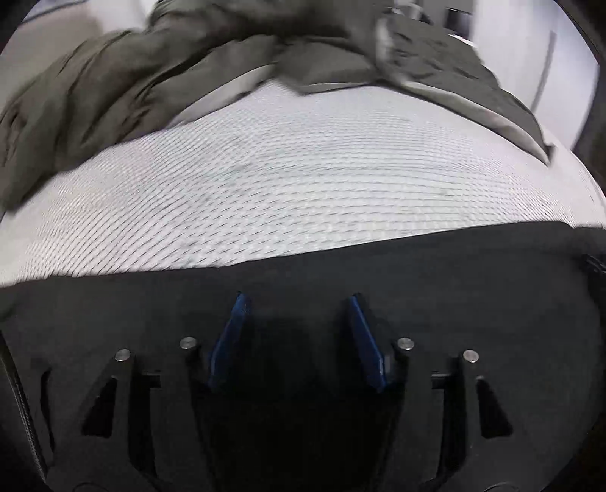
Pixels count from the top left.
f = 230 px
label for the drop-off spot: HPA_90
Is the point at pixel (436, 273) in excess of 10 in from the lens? no
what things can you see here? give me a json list ["bed", "white textured bedding", "rumpled blanket", "black cloth", "gripper fingers"]
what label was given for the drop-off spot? the drop-off spot is labeled HPA_90.
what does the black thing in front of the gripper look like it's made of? some kind of soft fabric
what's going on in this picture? a gripper is over a black piece of cloth laid on a bed with a white textured cover and a bunched-up blanket further back.
